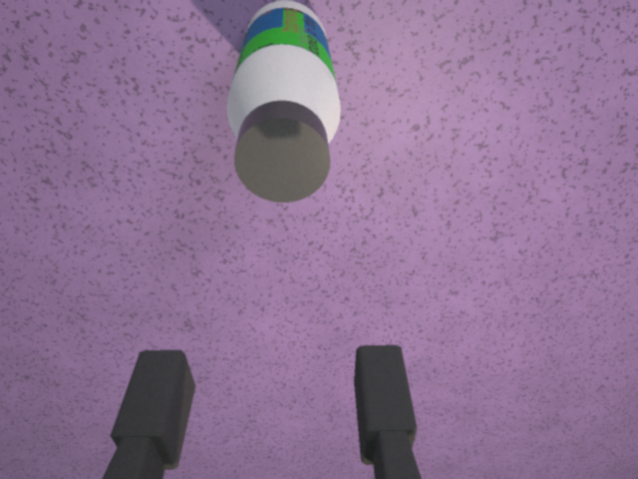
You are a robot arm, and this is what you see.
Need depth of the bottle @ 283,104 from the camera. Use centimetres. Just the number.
14

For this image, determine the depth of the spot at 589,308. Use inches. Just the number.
15

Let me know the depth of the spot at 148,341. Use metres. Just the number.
0.38

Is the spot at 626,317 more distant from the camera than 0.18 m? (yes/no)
yes

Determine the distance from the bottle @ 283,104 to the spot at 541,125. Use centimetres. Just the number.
20

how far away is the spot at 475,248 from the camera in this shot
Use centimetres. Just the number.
33

